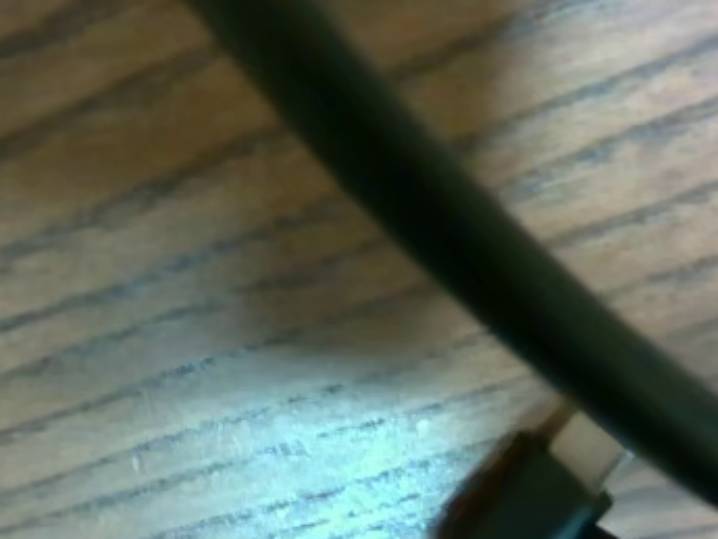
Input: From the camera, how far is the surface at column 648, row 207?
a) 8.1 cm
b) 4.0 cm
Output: a
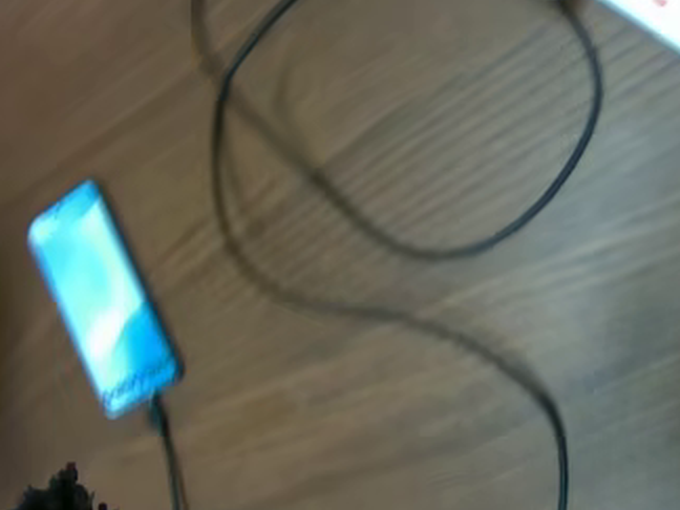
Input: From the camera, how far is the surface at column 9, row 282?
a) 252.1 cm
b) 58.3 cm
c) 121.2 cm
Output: b
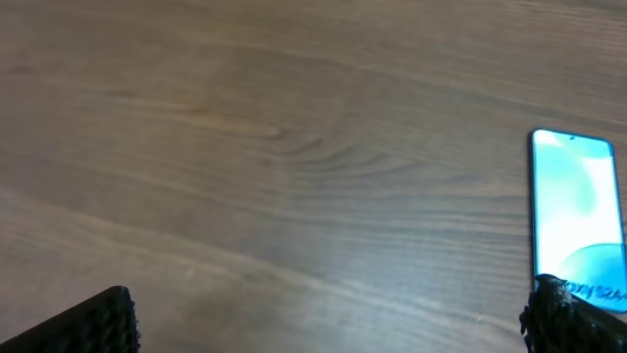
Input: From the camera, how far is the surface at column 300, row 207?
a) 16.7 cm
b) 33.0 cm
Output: b
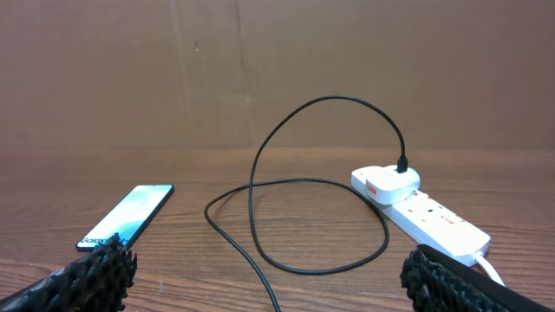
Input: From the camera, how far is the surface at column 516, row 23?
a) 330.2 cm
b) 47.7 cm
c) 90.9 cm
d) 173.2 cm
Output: b
